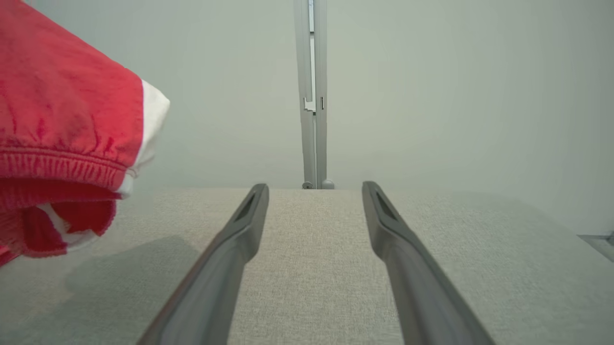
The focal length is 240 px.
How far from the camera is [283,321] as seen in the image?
0.728 ft

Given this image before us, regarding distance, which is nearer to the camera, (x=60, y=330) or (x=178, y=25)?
(x=60, y=330)

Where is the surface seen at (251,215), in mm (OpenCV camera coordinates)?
(-21, 16, 89)

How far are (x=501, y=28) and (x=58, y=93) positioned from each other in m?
0.789

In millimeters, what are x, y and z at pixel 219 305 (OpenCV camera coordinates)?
(-23, 35, 62)

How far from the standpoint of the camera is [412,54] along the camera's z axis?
595 mm

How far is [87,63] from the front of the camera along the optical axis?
0.160 m

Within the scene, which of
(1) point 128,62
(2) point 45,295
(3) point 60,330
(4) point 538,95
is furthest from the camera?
(1) point 128,62

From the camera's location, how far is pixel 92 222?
17.0 cm

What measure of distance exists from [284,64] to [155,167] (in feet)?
1.905

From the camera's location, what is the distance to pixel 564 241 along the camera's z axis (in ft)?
1.039

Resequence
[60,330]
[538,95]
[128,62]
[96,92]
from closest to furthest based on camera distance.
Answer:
[96,92] < [60,330] < [538,95] < [128,62]

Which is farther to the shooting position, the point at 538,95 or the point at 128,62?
the point at 128,62

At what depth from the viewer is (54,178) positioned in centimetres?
12.4

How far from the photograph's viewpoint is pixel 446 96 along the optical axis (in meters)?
0.623

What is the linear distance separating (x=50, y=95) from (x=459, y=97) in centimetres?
75.3

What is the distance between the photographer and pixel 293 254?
298 millimetres

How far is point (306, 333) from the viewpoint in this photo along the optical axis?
0.211 meters

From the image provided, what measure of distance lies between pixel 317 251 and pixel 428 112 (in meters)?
0.540

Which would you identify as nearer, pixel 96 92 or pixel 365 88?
pixel 96 92

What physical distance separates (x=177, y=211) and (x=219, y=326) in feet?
1.294

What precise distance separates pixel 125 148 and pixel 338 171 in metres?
0.651

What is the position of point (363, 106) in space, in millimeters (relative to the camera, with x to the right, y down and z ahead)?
(162, -184, 667)
